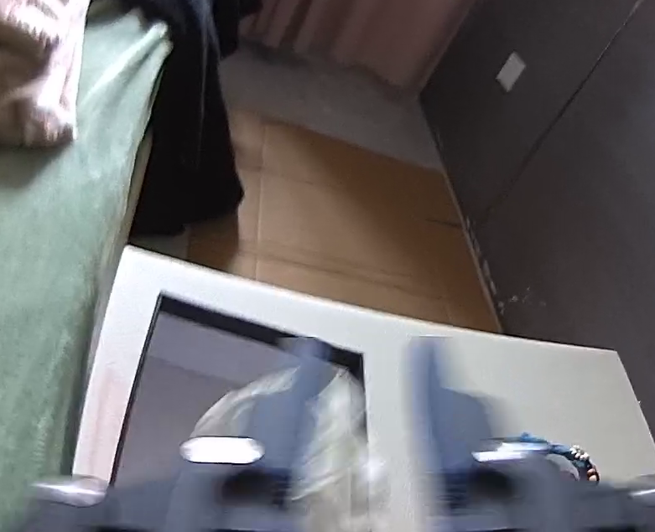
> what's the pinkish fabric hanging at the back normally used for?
Covering a window or doorway
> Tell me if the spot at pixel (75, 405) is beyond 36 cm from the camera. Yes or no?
no
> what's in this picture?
A wrist-camera view of a room with a white surface up front, a green-covered bed or couch on the left, a brown sheet on the floor and a dark wall on the right.
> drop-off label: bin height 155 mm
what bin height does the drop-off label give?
The label gives a bin height of 155 mm.
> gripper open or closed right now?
Open
